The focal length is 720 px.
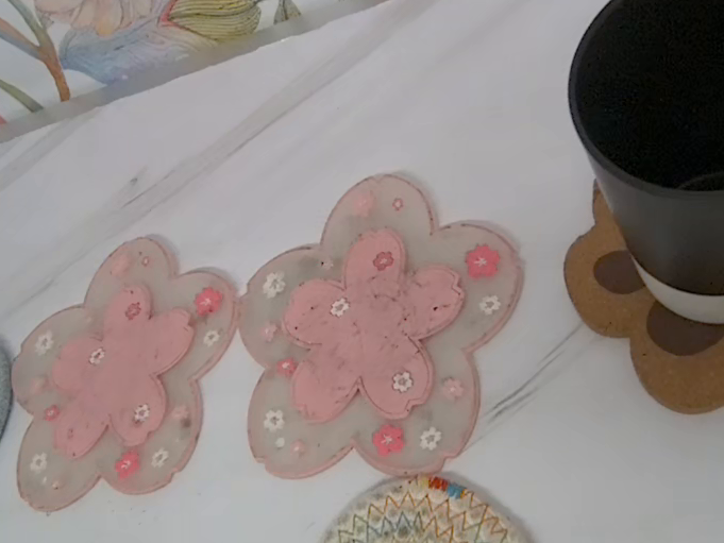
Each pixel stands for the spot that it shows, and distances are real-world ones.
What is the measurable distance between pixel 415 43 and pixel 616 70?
0.208m

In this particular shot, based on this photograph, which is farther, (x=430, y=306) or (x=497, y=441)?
(x=430, y=306)

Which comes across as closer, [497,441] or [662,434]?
[662,434]

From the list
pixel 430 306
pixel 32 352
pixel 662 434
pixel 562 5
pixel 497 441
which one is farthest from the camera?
pixel 32 352

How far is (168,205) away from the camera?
46.8 cm

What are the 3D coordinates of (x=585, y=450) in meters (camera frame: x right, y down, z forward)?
(0.092, 0.069, 0.279)

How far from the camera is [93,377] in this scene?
424mm

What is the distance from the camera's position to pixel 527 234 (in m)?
0.339

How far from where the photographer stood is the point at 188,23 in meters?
0.555

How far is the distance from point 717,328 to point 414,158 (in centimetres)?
18.4

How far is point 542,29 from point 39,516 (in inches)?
14.48

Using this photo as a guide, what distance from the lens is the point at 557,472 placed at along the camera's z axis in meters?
0.280

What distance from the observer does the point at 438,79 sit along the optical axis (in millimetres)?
413

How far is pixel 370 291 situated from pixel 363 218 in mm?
41

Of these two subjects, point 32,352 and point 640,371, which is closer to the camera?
point 640,371

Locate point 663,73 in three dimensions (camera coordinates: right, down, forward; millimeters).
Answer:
(110, -66, 253)

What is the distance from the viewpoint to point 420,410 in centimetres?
32.0

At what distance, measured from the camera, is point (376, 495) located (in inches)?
12.08

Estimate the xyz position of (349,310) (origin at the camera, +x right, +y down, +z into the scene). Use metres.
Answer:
(-0.005, 0.020, 0.364)

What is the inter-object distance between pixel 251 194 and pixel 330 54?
0.328 feet

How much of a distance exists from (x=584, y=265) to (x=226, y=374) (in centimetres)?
19.1

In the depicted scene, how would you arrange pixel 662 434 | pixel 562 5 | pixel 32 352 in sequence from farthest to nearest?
pixel 32 352, pixel 562 5, pixel 662 434

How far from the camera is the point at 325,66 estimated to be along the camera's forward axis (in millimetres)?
462
